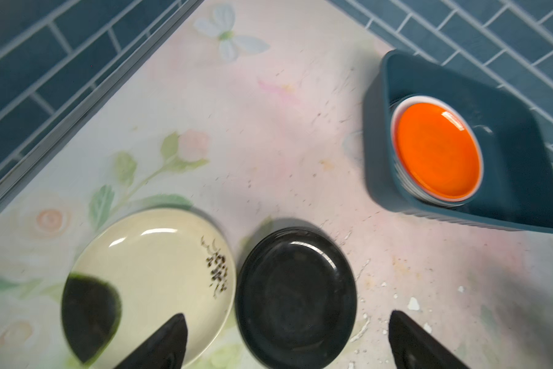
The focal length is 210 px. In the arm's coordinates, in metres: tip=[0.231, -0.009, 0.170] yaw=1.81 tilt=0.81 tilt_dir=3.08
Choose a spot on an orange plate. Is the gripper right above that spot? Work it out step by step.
Orange plate: pixel (435, 144)
Going straight down, the gripper lands at: (245, 291)
Offset right in the picture ≈ 0.284 m
Offset up in the picture ≈ 0.196 m
Picture right, in the arm's axes = (cos(yaw), sin(yaw)) = (cos(1.81), sin(1.81)) = (-0.237, 0.972)
Picture up, in the arm's axes = (-sin(yaw), cos(yaw)) = (-0.972, -0.237)
Move = offset right × picture right + offset up × picture up = 0.284 × (-0.237, 0.972) + 0.196 × (-0.972, -0.237) = (-0.258, 0.230) m
Goal = tip + move = (0.231, -0.009) + (-0.258, 0.230) = (-0.027, 0.221) m
Length of the move = √((-0.258)² + 0.230²) = 0.346 m
Lined up (within 0.02 m)? 0.346 ≥ 0.02, so no
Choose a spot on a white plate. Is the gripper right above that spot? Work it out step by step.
White plate: pixel (150, 254)
Going straight down, the gripper lands at: (245, 291)
Offset right in the picture ≈ -0.103 m
Offset up in the picture ≈ 0.037 m
Picture right, in the arm's axes = (cos(yaw), sin(yaw)) = (cos(1.81), sin(1.81)) = (-0.237, 0.972)
Picture up, in the arm's axes = (-sin(yaw), cos(yaw)) = (-0.972, -0.237)
Move = offset right × picture right + offset up × picture up = -0.103 × (-0.237, 0.972) + 0.037 × (-0.972, -0.237) = (-0.012, -0.109) m
Goal = tip + move = (0.231, -0.009) + (-0.012, -0.109) = (0.219, -0.118) m
Length of the move = √((-0.012)² + (-0.109)²) = 0.110 m
Lined up (within 0.02 m)? 0.110 ≥ 0.02, so no
